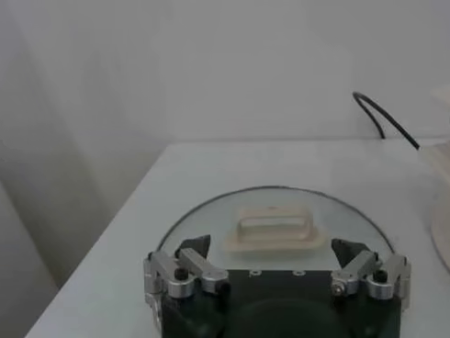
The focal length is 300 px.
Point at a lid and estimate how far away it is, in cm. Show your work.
Position in the image: (341, 222)
Edges: (172, 228), (377, 228)
Size in the image = 377 - 172 = 205 px
Physical size ≈ 26.7 cm
Depth = focal length × physical size / size in the image = 300 × 26.7 / 205 = 39.1 cm
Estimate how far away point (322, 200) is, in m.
0.432
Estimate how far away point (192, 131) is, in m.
0.627
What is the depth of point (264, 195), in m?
0.447
